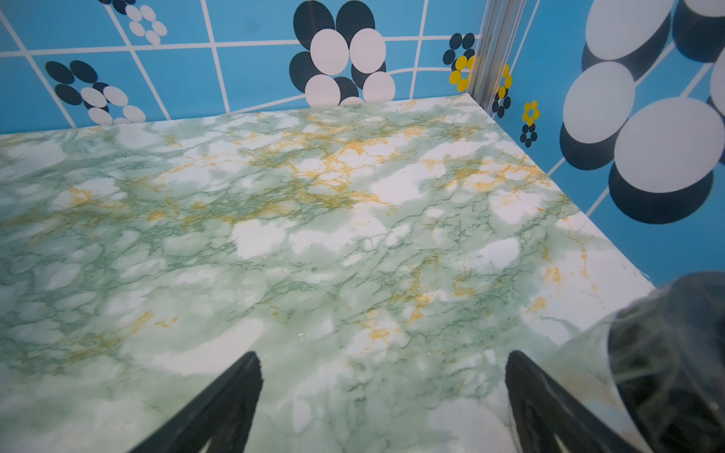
Is the point at (335,400) farther from the camera than the point at (204,35)? Return a boolean.
=> False
Compute the depth of the point at (91,280) in camera coordinates. In inches, please. Just the number.
=> 7.6
I'd like to know which is nearer the camera: the point at (538,88) or the point at (399,259).
=> point at (399,259)
Give me the range from the camera to the point at (202,87). In inches, please. Just the number.
=> 14.6
